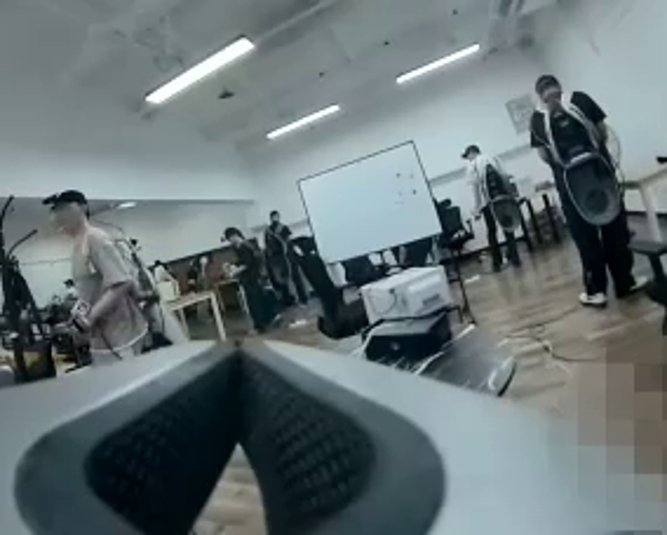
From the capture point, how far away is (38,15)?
76.51 inches

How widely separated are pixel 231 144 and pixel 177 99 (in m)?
1.428

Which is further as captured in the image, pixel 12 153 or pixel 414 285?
pixel 12 153

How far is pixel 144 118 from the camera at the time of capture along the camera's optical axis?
4.016 meters

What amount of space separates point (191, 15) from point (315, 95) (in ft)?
8.952

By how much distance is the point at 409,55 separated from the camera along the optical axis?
15.757ft

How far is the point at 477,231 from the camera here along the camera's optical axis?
597.7cm

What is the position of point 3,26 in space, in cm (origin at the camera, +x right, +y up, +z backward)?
(-304.6, 211.4, -184.4)

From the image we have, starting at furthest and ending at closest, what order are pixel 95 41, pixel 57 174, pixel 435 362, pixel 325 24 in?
pixel 325 24, pixel 57 174, pixel 95 41, pixel 435 362

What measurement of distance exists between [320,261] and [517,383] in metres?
1.565

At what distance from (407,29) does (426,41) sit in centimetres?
47.4

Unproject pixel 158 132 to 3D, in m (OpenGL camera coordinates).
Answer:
(-2.388, 1.804, -4.220)

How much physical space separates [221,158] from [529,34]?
5.617 meters

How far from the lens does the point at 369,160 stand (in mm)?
3391

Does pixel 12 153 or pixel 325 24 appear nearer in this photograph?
pixel 12 153

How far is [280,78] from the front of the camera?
462.4cm

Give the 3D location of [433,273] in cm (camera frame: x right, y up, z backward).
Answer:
(60.6, -4.6, -226.0)

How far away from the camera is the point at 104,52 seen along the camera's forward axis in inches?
105.11

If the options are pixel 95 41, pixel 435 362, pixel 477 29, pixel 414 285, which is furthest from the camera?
pixel 477 29

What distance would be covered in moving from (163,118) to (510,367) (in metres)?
5.006

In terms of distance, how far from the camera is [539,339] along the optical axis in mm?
2566

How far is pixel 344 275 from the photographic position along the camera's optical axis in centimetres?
546.1

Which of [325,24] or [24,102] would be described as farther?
[325,24]
